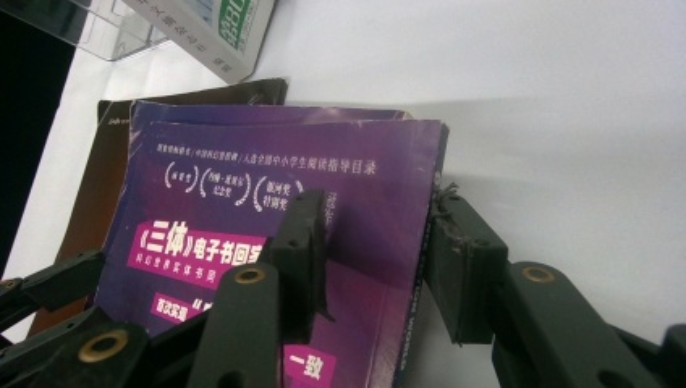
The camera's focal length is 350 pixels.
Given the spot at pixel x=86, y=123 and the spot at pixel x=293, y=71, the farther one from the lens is the spot at pixel x=86, y=123.
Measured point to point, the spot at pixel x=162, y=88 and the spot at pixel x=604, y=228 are 0.27m apart.
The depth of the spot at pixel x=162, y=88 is 0.26m.
